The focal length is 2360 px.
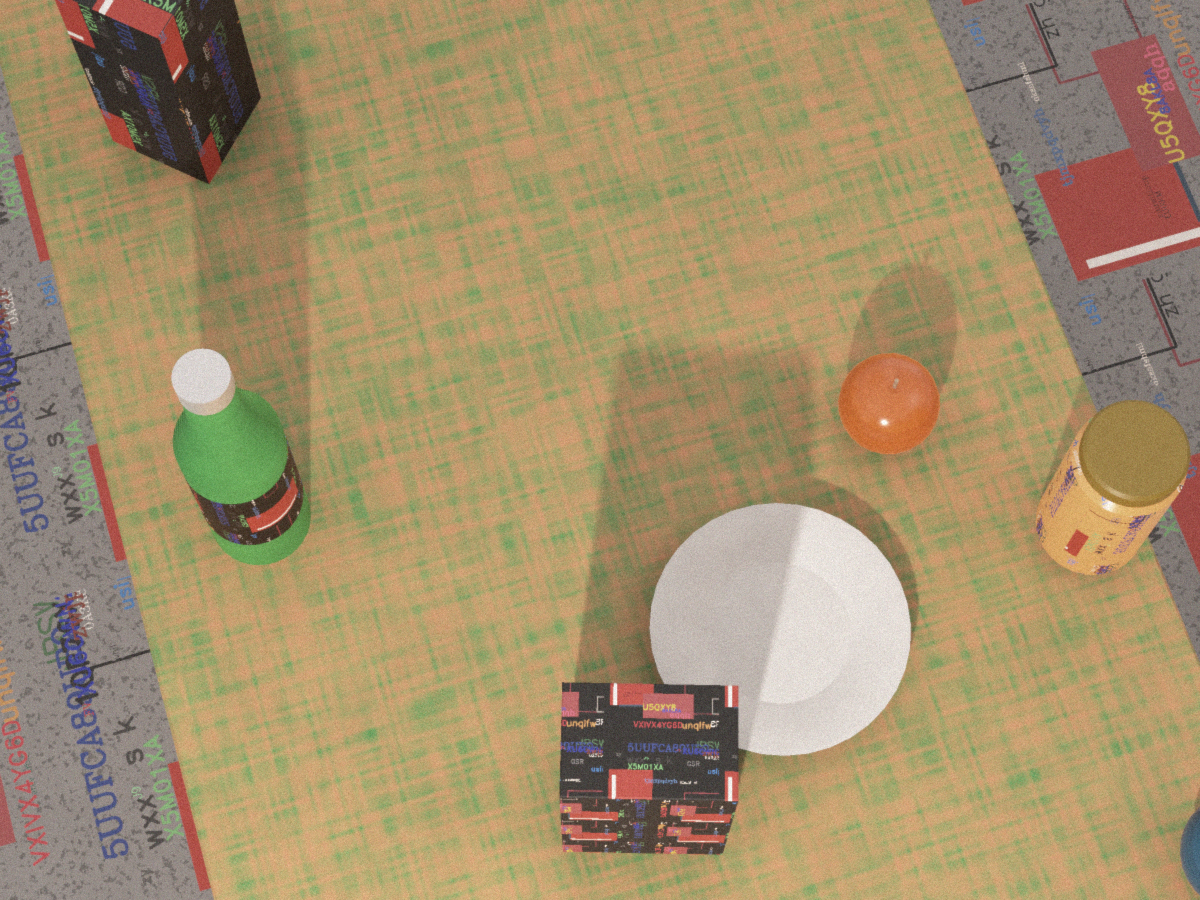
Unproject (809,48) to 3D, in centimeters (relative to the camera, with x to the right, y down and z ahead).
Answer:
(13.5, -26.0, 152.6)

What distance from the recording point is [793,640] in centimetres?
138.9

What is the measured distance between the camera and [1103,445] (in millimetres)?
1288

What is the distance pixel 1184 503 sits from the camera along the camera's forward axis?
2243mm

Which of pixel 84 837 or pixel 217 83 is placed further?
pixel 84 837

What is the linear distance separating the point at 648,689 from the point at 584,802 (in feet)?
0.219

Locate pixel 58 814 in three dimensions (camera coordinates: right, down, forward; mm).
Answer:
(-490, 330, 2139)

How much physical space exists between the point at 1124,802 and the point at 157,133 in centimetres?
70.5

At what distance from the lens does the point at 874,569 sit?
139.3cm

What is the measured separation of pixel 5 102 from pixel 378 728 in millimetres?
1226

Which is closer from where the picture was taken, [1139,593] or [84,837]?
[1139,593]

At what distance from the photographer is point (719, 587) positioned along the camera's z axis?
1.399 meters

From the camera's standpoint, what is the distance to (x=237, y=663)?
1.387 metres

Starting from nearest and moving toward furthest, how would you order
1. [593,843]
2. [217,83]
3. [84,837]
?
[593,843] → [217,83] → [84,837]

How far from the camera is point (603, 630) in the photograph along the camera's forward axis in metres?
1.394

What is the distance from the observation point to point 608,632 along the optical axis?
1.394 meters

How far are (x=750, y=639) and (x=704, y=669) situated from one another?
0.034 meters
